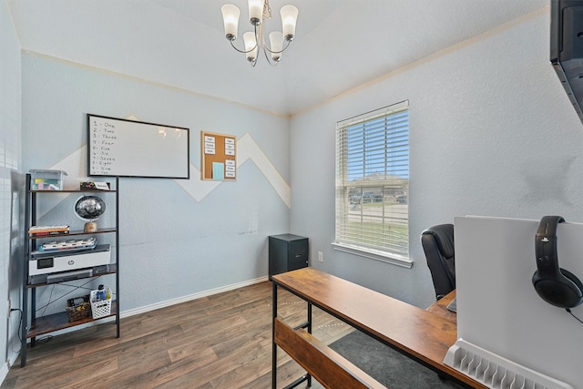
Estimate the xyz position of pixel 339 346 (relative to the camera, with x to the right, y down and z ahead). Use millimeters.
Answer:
(396, 1261, 2023)

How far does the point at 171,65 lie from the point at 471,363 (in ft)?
10.2

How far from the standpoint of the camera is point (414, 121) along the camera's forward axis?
7.47 ft

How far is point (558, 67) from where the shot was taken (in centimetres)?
47

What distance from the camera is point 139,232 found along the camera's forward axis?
8.39 feet

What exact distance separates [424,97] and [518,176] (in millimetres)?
974

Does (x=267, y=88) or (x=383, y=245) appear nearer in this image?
(x=383, y=245)

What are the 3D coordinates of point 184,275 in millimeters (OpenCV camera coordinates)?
(-1240, 939, 2828)

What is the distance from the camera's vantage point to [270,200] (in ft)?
11.6

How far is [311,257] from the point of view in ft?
11.1

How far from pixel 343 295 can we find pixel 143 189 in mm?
2380

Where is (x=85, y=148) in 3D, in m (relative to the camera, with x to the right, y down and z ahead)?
(-1.94, -0.43, 2.29)

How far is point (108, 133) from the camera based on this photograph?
238cm

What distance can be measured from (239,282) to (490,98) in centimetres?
322

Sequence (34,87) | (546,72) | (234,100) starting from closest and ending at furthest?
(546,72) < (34,87) < (234,100)

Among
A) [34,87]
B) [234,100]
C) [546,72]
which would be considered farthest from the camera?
[234,100]

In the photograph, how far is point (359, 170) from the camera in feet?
9.21

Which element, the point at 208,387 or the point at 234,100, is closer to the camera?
the point at 208,387

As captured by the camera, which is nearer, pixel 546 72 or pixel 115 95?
pixel 546 72

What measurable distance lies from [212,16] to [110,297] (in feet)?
8.92

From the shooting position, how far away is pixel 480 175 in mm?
1887

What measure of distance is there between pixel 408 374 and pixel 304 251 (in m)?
1.82

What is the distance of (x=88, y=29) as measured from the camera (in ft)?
6.84
